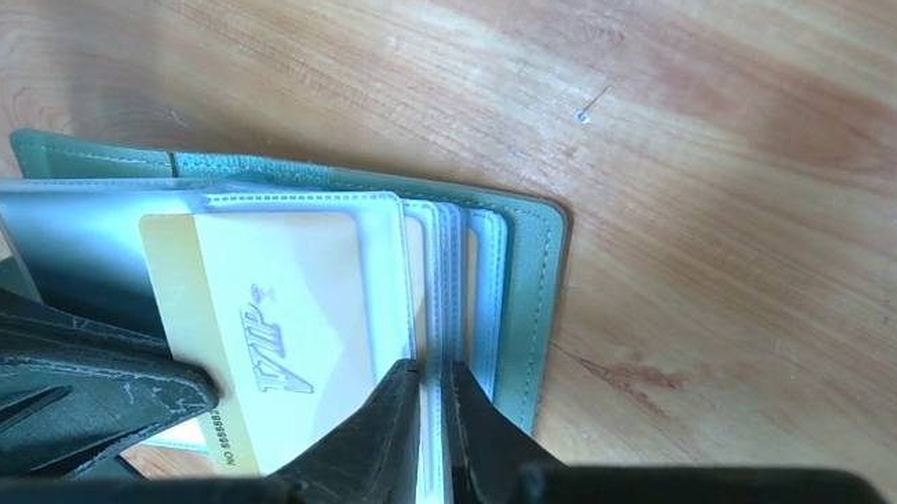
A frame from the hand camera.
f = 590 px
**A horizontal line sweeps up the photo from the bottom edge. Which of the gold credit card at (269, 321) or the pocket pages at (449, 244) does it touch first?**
The gold credit card.

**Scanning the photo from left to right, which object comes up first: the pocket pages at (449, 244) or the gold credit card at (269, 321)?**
The gold credit card.

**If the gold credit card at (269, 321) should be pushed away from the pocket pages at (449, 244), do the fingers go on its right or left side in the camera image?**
Right.

